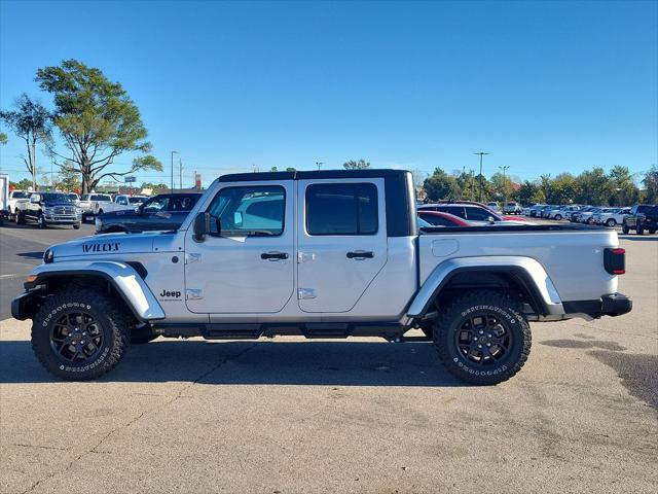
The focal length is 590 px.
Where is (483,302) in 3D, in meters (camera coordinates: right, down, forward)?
(1.45, 0.52, 5.51)

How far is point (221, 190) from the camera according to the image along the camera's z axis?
576 cm

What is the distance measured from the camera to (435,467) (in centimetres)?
384

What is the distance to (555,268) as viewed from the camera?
18.1 feet

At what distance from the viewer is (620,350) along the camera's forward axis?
269 inches

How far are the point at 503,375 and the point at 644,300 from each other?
20.8ft

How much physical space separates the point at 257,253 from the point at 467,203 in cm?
1458

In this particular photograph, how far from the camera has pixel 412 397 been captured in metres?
5.22

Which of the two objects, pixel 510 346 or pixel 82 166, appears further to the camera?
pixel 82 166

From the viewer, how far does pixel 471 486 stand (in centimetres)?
360

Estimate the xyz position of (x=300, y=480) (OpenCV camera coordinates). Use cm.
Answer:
(-18, 146, 368)

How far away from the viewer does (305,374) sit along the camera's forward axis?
5.95 meters

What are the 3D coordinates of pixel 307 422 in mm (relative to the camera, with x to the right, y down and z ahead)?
(-166, 1383, 4633)

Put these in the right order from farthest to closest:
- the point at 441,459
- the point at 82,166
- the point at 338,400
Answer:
the point at 82,166, the point at 338,400, the point at 441,459

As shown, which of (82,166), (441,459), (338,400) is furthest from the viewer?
(82,166)

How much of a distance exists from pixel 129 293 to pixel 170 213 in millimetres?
11979

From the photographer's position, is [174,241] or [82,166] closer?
[174,241]

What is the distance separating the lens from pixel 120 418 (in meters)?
4.77

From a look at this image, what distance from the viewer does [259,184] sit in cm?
574

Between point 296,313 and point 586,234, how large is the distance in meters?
2.86

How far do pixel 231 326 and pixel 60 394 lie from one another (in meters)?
1.66

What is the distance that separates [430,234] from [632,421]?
2.31 metres

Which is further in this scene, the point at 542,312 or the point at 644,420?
the point at 542,312
